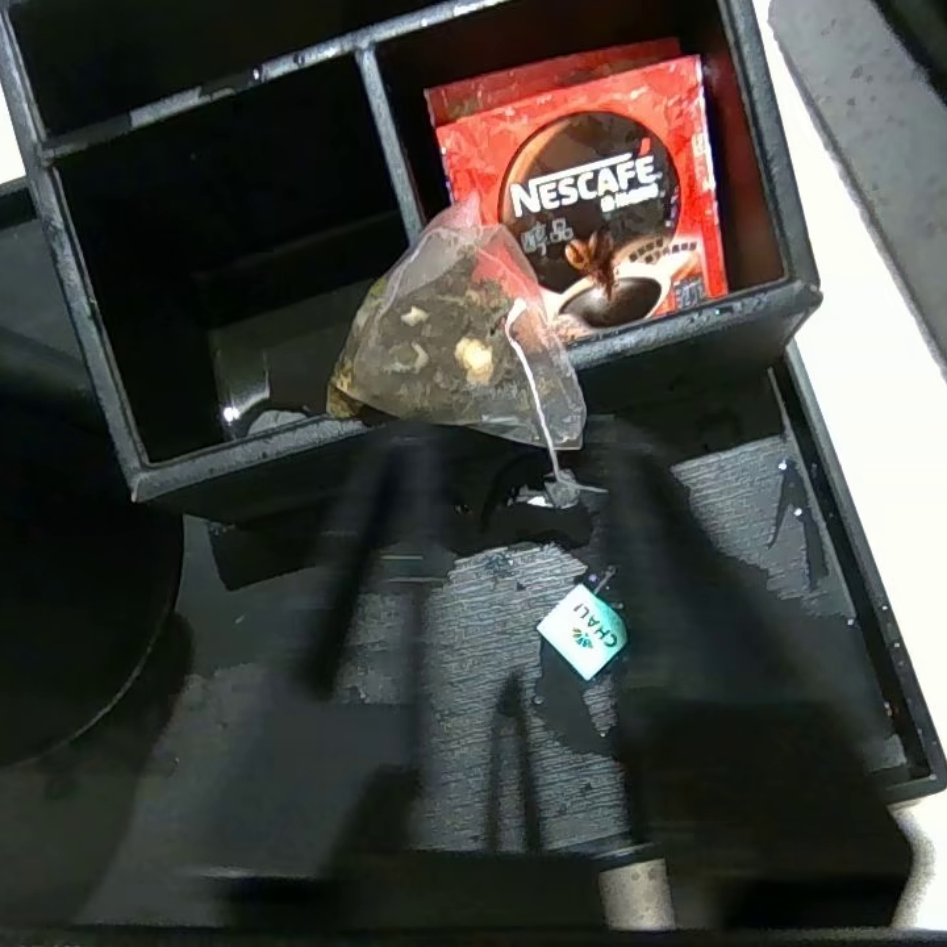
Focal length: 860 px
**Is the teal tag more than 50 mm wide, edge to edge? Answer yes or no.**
no

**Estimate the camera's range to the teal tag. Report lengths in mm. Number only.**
231

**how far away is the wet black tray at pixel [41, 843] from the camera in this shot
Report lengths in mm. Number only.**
245

